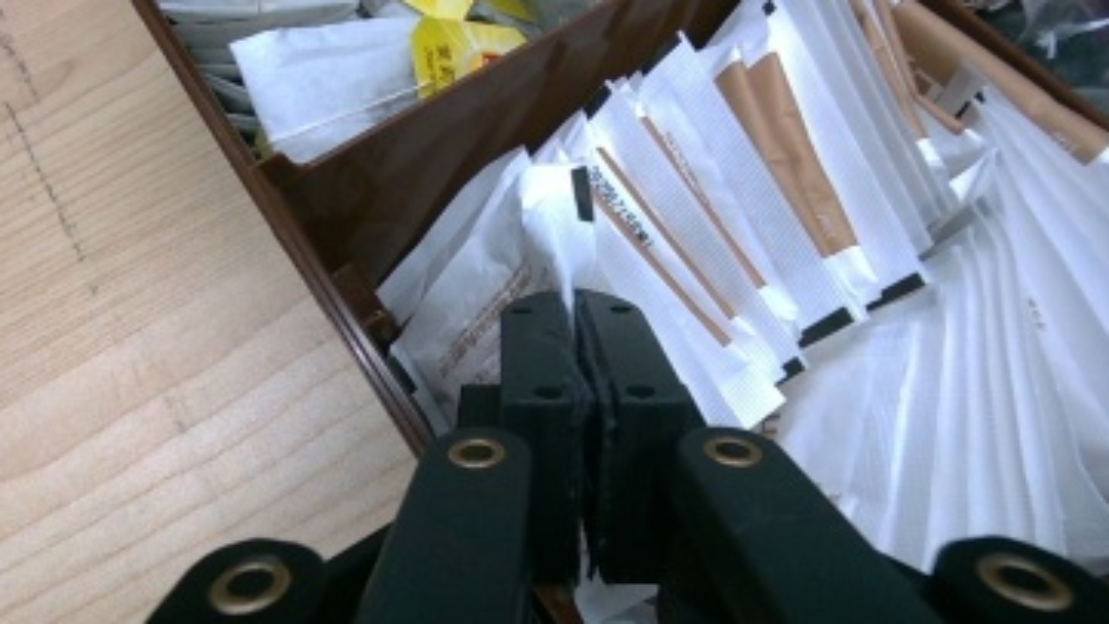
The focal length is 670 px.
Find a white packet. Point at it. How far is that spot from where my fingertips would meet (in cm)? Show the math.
Where the fingertips would meet: at (578, 378), depth ≈ 11.2 cm
White packet: at (327, 75), depth ≈ 13.3 cm
Ahead = object depth - fingertip depth = 13.3 - 11.2 = 2.1 cm
Right of the fingertips ≈ -4.8 cm
Down from the fingertips ≈ -6.0 cm
Straight-line distance = √(ahead² + right² + down²) = √(2.1² + (-4.8)² + (-6.0)²) = 8.0 cm
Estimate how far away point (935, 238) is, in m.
0.109
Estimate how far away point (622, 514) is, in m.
0.085
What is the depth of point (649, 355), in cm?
9.1
